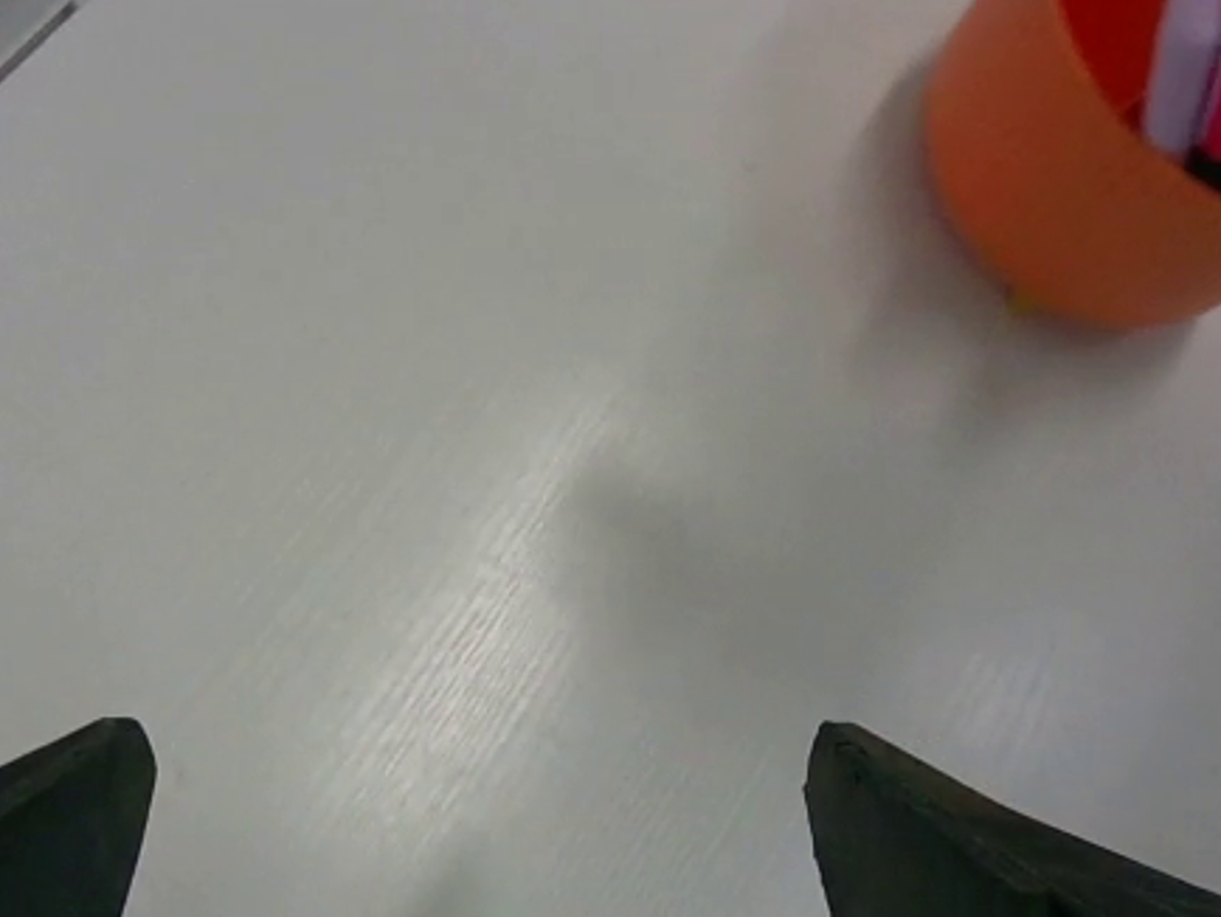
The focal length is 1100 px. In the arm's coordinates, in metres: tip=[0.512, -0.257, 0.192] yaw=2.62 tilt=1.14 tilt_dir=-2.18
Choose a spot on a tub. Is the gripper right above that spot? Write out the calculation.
Tub: pixel (1101, 187)
Where the gripper would land: (386, 829)
Gap right in the image ≈ 0.212 m
Gap up in the image ≈ 0.193 m
Image right, in the arm's axes = (cos(yaw), sin(yaw)) = (cos(2.62), sin(2.62)) = (-0.867, 0.498)
Image up, in the arm's axes = (-sin(yaw), cos(yaw)) = (-0.498, -0.867)
Move = gap right × image right + gap up × image up = 0.212 × (-0.867, 0.498) + 0.193 × (-0.498, -0.867) = (-0.280, -0.062) m
New position = tip + move = (0.512, -0.257) + (-0.280, -0.062) = (0.232, -0.319) m
Length of the move = √((-0.280)² + (-0.062)²) = 0.287 m
Lined up (within 0.02 m)? 0.287 ≥ 0.02, so no
